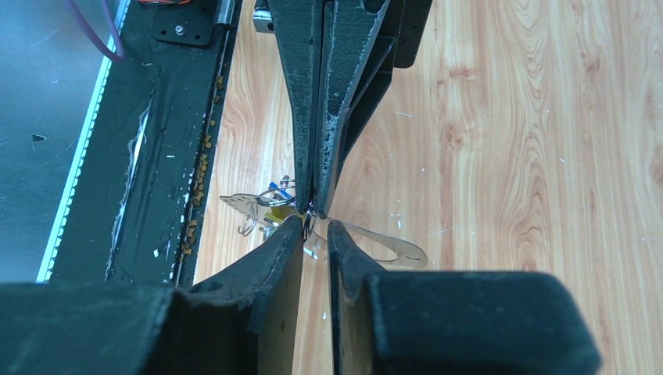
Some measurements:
Query: How much distance separates the camera from point (268, 178) (mm)? A rough figure will do. Number only.
Result: 372
Query: How much distance separates the camera from point (285, 248) (mm)? A rough figure will do. Number only.
Result: 106
Query: How much distance separates the camera from point (316, 73) (mm)? A rough figure will do. Number only.
Result: 111
Query: How much distance separates the camera from point (590, 266) (mm)? A rough figure will do. Number only.
Result: 374
Query: How much distance separates the camera from point (636, 337) (mm)? A rough figure will do. Number only.
Result: 359
Query: How much distance separates the camera from point (303, 330) (mm)? A rough figure will do. Number only.
Result: 338
Query: Compute the depth of point (544, 242) in camera coordinates. Report lengths in mm. A rough figure will do. Number only.
Result: 377
Query: Estimate the distance that separates point (285, 248) and point (303, 330). Report lengths in mm. A rough figure will do. Number only.
Result: 266
